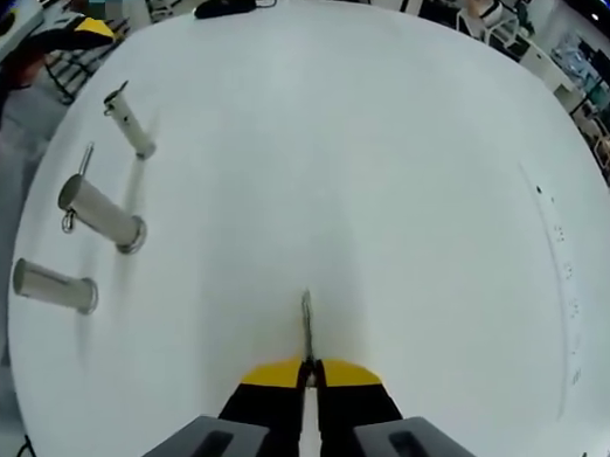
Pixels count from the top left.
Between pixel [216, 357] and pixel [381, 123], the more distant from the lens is pixel [381, 123].
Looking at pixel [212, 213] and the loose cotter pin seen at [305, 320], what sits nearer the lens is the loose cotter pin seen at [305, 320].
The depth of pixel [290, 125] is 17.6 cm.
